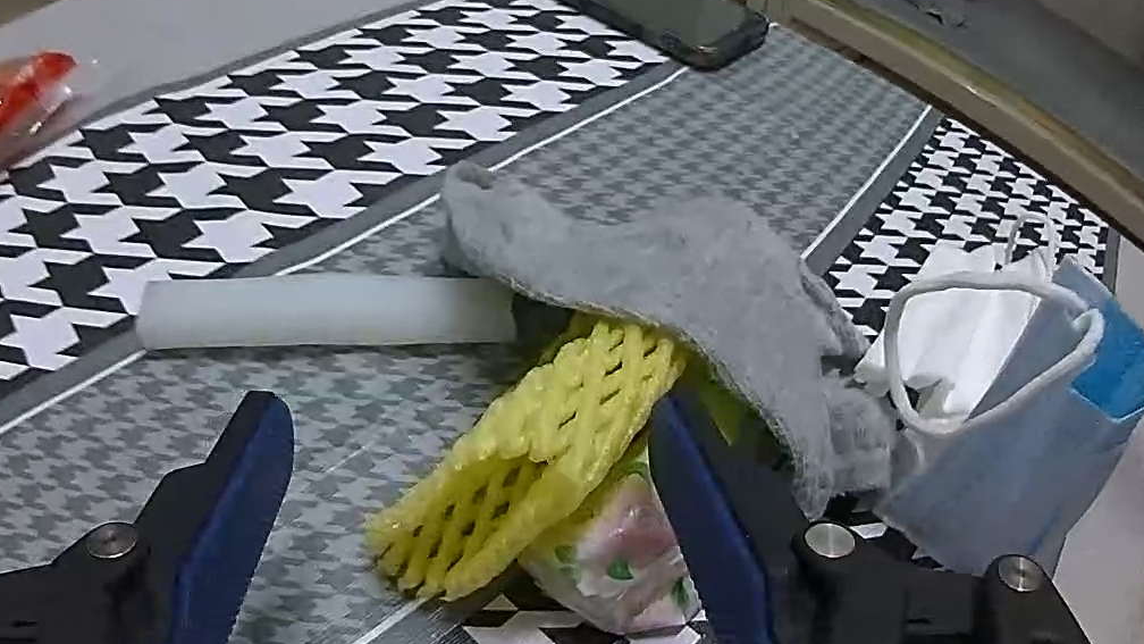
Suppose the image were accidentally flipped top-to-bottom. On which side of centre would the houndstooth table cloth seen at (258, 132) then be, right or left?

left

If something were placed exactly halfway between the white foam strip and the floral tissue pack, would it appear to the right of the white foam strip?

yes

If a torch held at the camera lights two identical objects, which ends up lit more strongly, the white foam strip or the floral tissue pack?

the floral tissue pack

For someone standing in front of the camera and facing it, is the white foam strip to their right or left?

right

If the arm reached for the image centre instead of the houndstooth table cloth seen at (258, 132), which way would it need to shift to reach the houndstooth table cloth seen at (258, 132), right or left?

left

